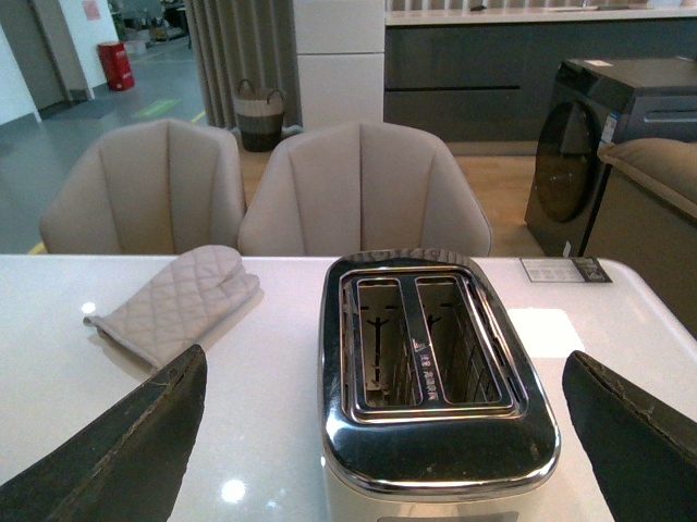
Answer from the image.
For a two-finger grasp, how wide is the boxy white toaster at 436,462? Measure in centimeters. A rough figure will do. Looks like 15 cm.
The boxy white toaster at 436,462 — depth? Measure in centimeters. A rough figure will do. About 25 cm from the camera.
